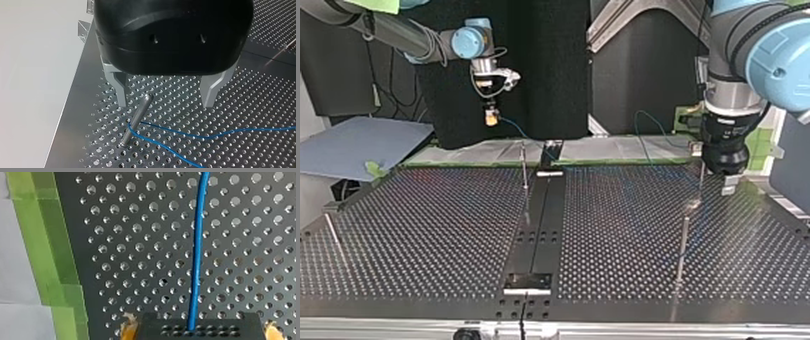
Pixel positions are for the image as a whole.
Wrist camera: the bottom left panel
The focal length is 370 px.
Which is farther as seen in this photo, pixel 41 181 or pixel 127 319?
pixel 127 319

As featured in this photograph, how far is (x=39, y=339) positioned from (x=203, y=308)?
0.20m

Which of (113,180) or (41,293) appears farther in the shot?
(41,293)

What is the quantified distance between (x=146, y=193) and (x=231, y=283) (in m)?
0.12

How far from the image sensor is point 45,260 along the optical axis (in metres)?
0.42

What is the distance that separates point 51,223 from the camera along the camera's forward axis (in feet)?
1.33

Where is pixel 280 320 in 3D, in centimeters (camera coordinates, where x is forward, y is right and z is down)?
(38.1, 14.0, 6.8)

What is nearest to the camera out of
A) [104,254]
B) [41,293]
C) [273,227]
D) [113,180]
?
[273,227]

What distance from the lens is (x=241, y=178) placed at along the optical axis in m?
0.35

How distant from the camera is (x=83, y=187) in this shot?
0.39 m

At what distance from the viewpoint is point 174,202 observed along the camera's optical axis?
0.37m

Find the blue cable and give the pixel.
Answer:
(198, 241)

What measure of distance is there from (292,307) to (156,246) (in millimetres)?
156

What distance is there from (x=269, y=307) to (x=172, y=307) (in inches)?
4.09

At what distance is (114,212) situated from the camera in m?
0.39

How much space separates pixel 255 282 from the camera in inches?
14.75

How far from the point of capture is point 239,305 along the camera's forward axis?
386 millimetres

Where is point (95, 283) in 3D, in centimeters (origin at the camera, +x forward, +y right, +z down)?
(41.6, -5.7, 3.0)
